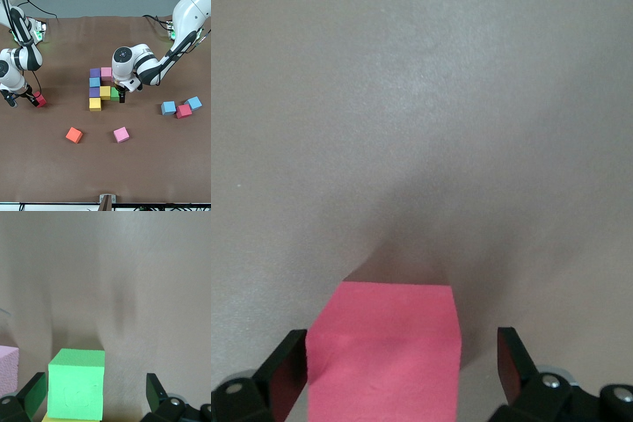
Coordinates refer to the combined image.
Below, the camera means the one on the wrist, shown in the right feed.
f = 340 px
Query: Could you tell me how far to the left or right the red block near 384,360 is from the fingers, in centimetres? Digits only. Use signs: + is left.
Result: +0.5
